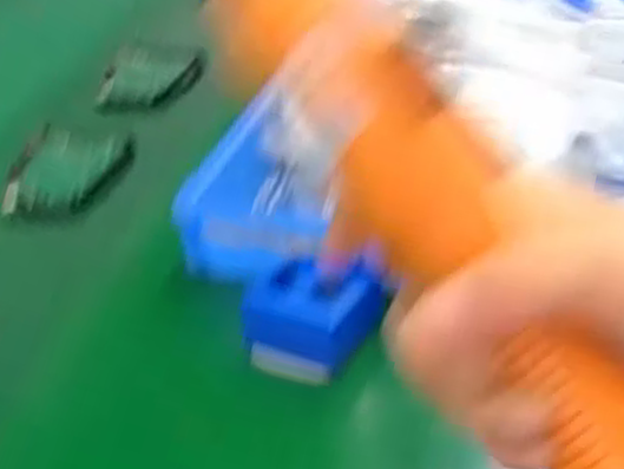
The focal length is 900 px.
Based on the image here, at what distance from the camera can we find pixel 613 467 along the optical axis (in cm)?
22.3

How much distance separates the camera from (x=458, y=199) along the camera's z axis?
0.219 metres

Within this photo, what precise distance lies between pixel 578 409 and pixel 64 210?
1.397ft

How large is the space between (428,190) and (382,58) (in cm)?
3.3

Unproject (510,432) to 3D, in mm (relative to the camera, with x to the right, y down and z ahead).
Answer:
(51, 51, 226)

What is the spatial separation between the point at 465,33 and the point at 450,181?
408mm

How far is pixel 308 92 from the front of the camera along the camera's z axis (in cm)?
21.5

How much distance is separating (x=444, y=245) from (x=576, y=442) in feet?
0.206

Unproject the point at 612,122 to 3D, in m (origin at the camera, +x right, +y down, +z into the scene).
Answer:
(0.190, -0.072, 0.547)

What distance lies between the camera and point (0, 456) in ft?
1.396

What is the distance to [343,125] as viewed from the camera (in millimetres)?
216

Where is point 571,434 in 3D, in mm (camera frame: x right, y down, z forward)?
(67, 52, 223)

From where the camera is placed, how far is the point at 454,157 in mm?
222

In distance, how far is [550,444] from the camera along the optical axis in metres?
0.224

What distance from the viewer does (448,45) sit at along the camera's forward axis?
58.6 centimetres

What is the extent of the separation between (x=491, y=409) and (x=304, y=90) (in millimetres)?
92

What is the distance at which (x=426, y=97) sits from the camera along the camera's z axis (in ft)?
0.730

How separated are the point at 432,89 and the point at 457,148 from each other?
0.016 metres
